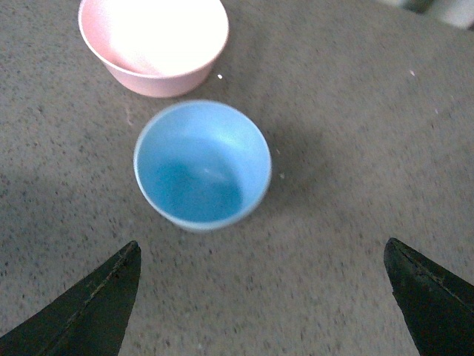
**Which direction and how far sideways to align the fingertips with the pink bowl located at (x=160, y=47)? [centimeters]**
8.3 centimeters left.

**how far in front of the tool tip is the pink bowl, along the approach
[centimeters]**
Approx. 23.2 centimeters.

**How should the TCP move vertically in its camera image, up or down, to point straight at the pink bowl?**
Up.

